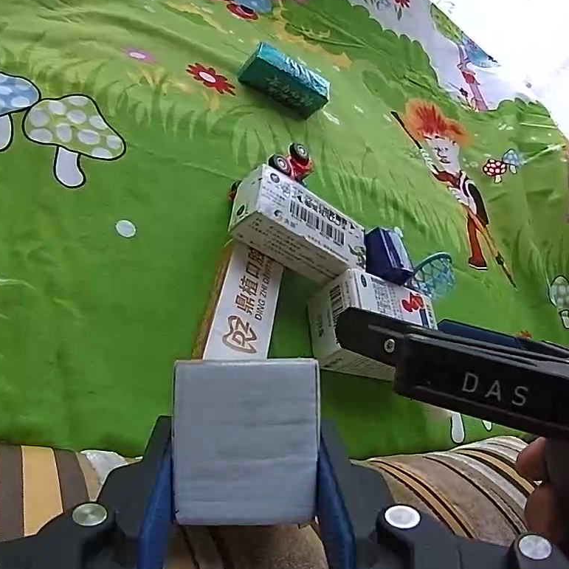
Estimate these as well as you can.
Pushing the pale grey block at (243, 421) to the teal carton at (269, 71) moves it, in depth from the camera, farther
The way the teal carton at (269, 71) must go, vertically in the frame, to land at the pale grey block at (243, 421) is down.
